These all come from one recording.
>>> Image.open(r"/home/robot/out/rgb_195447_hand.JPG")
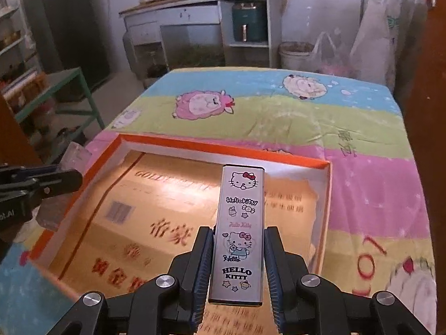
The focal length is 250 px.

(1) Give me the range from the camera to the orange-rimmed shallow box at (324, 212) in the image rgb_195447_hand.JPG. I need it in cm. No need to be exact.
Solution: Looks like 22cm.
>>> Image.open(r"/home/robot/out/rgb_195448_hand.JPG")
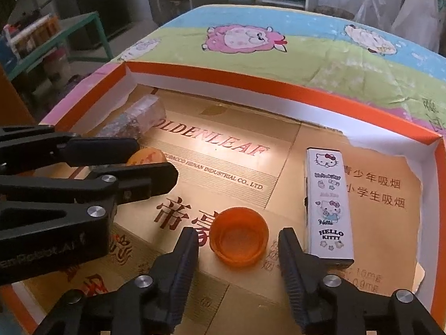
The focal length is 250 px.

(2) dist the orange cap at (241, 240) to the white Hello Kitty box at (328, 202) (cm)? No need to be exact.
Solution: roughly 5cm
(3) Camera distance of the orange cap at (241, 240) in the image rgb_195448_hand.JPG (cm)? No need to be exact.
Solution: Close to 13cm.
